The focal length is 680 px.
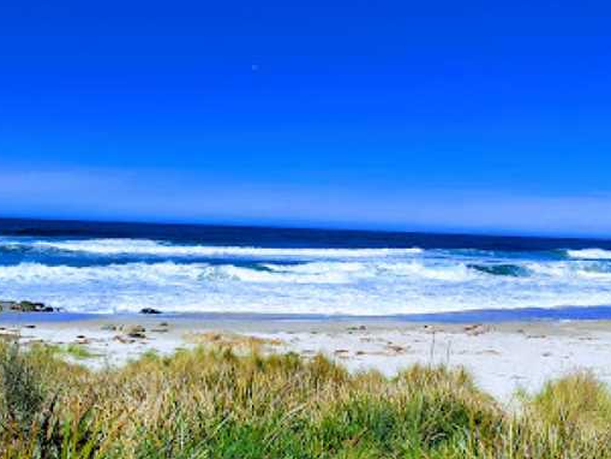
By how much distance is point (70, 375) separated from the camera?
27.7 feet

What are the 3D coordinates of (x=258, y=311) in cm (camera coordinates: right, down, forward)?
(-162, 281, 2330)

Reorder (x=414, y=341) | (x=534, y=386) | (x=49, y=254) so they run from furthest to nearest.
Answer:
(x=49, y=254)
(x=414, y=341)
(x=534, y=386)

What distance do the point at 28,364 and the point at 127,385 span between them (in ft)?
3.16

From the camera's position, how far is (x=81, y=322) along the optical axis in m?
18.4

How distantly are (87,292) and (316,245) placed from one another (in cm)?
4246

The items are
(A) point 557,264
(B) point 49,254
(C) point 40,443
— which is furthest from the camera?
(A) point 557,264

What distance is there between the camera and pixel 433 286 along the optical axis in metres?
33.2

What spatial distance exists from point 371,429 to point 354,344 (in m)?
9.72

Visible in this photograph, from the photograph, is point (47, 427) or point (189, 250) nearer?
point (47, 427)

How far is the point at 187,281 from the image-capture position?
3111 centimetres

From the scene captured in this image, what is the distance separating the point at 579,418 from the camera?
667 cm

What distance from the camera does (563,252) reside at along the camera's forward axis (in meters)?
68.9

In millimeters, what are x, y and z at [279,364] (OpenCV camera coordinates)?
(-417, 2070, 10518)

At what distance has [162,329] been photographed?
56.8 ft

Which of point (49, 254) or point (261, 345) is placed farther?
point (49, 254)

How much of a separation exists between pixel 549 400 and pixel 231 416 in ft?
15.5

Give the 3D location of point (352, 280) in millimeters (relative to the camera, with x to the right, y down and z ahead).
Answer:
(2291, 2558, 34543)

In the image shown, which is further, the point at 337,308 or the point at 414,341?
the point at 337,308

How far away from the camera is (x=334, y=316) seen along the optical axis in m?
22.1

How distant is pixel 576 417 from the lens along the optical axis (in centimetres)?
681

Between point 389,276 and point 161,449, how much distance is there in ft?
108

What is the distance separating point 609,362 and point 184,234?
217 feet
